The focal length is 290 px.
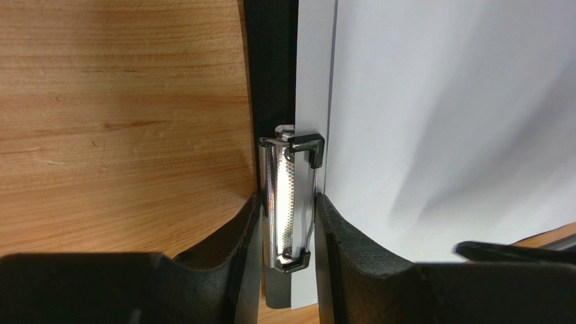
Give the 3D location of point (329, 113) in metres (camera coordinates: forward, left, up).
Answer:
(0.135, -0.017, 0.024)

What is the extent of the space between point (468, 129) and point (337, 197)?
0.319ft

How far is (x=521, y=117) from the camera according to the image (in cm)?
20.2

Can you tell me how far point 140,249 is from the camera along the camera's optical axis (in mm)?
144

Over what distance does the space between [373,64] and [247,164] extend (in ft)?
0.238

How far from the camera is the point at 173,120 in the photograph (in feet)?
0.365

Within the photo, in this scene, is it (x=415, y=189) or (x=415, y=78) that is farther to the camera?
(x=415, y=189)

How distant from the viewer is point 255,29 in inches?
4.02

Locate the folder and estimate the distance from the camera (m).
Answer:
(270, 67), 0.112 m

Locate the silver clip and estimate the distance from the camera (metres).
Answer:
[287, 168], 0.137 metres

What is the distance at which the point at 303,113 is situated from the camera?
0.423 ft

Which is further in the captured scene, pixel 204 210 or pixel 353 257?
pixel 204 210

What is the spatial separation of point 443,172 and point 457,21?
106 millimetres

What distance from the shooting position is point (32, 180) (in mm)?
105

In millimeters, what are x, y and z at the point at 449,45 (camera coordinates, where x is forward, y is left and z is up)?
(140, -76, 58)

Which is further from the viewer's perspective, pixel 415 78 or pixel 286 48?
pixel 415 78

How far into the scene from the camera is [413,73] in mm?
141

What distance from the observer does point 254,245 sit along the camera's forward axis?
0.086 meters

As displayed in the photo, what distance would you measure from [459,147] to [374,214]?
2.87 inches
